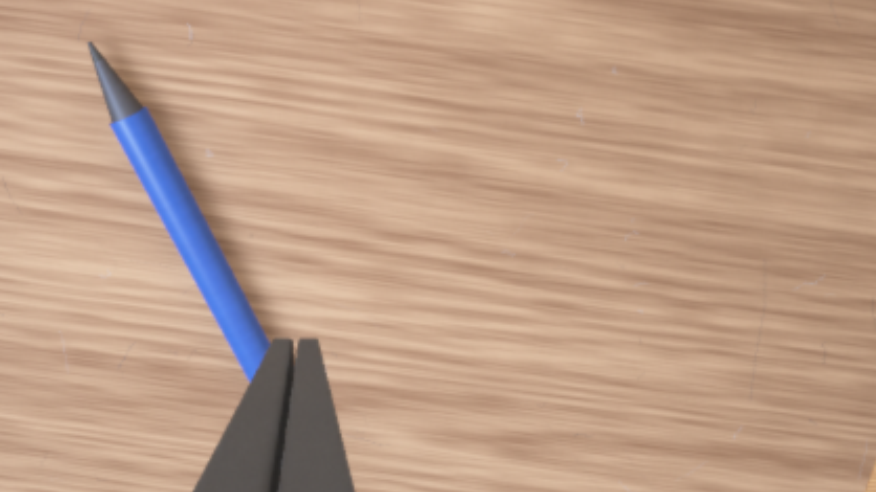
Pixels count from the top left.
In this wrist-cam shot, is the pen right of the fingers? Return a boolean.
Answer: false
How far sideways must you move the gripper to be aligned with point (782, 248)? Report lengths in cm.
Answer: 13.2 cm to the right
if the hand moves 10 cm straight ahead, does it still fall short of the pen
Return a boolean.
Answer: false
